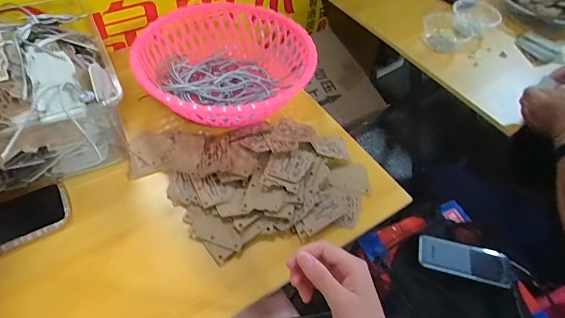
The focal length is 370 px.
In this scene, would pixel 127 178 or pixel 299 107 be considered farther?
pixel 299 107

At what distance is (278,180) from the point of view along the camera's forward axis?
55.8cm

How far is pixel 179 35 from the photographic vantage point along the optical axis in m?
0.725

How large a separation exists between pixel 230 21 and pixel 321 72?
0.322 meters

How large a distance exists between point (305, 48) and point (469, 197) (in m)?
0.932

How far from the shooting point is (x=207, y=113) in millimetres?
564

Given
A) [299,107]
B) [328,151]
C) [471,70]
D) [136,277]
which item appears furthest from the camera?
[471,70]

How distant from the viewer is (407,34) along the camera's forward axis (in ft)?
3.377

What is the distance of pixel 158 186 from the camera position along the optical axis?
57.5cm

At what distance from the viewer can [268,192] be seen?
1.809 feet

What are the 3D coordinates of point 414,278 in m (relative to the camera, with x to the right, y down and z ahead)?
(0.196, 0.177, 0.547)

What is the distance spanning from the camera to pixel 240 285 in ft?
1.627

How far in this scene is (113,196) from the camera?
0.556m

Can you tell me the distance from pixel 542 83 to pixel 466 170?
1.706 feet

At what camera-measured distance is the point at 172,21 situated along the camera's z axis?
70.8 cm

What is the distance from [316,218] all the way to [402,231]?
0.553 ft

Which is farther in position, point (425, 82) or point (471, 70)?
point (425, 82)

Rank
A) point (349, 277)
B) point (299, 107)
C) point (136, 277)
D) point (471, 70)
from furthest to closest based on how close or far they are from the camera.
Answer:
point (471, 70)
point (299, 107)
point (136, 277)
point (349, 277)

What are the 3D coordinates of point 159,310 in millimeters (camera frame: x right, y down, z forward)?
(-151, 187, 456)

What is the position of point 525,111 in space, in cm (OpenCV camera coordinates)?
(49.1, -9.6, 74.8)

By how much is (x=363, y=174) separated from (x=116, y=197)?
396 mm

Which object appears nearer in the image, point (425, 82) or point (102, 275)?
point (102, 275)

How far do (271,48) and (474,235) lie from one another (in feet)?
1.668
